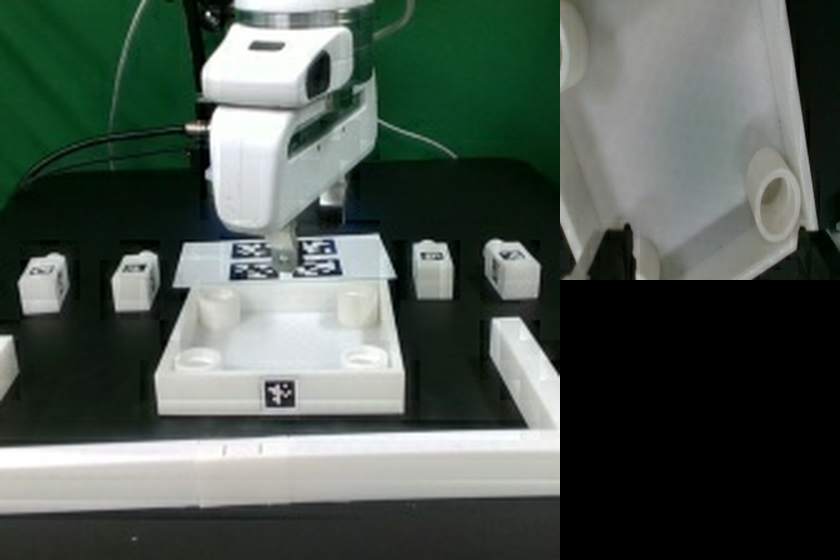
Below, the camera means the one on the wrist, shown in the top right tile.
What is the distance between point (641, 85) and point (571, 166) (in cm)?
6.2

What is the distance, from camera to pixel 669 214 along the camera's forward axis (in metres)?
0.167

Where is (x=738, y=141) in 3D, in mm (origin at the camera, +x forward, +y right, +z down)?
(159, 29, 2)

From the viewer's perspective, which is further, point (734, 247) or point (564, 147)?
point (734, 247)

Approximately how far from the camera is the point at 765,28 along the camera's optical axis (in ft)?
0.471

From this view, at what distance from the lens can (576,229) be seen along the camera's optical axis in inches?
5.43

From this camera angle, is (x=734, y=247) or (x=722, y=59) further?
(x=734, y=247)

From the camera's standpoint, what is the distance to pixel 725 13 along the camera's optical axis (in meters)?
0.142

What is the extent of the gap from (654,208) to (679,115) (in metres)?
0.050

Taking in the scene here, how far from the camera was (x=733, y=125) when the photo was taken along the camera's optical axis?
0.157 meters

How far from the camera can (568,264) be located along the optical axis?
169mm

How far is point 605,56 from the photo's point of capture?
0.142m

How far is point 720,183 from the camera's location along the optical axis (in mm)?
164

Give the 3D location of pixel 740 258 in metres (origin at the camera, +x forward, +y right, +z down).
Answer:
(0.158, 0.031, 0.054)

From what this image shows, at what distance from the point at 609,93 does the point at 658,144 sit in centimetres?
4.1

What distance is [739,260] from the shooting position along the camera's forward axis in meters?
0.157

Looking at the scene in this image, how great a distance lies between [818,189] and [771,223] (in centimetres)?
5.3

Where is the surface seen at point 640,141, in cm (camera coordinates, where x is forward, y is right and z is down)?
(15.4, -4.8, 0.2)

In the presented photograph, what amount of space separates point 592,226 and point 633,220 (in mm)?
30

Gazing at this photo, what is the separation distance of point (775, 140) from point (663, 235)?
0.104 m
